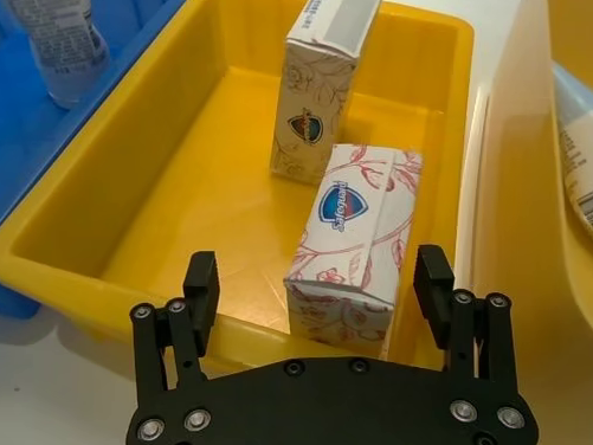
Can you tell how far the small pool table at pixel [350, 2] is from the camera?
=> Not in the image.
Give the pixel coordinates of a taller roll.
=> Not in this picture.
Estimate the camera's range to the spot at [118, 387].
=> 22.2 cm.
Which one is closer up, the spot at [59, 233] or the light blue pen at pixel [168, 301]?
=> Not visible.
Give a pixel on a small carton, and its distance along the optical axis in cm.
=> [353, 242], 14.4 cm
